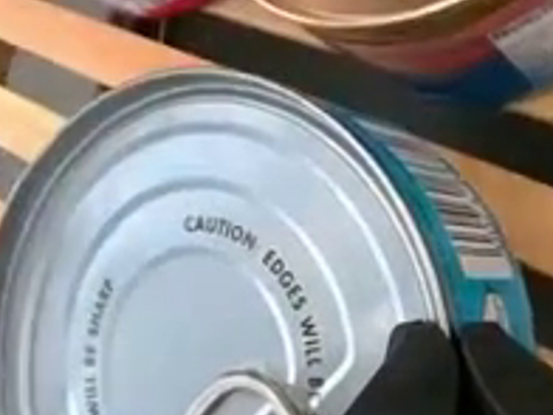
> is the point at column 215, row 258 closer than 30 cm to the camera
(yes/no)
Yes.
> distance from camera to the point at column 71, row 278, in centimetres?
14.6 cm.
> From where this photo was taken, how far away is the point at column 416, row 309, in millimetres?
110 mm.
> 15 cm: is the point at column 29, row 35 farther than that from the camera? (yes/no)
Yes.
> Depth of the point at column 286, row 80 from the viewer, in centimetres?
20.9 cm.
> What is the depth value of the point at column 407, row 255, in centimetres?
11.1 cm.
